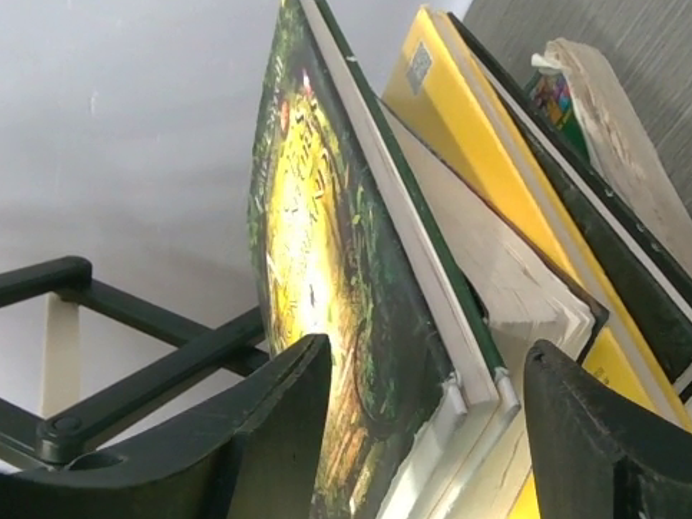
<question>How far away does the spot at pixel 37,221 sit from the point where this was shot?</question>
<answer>53.4 centimeters</answer>
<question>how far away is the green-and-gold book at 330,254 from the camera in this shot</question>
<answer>21.0 centimeters</answer>
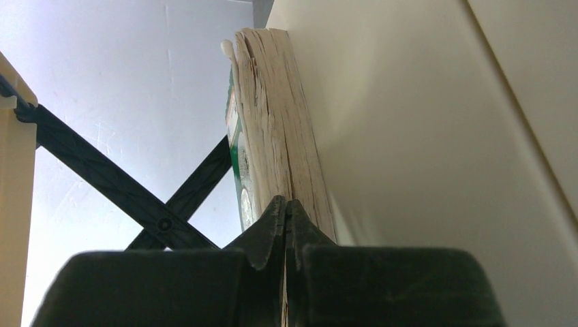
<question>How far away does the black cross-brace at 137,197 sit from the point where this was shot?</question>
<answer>25.4 centimeters</answer>
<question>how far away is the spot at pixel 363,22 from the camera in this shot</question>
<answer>11.9 centimeters</answer>
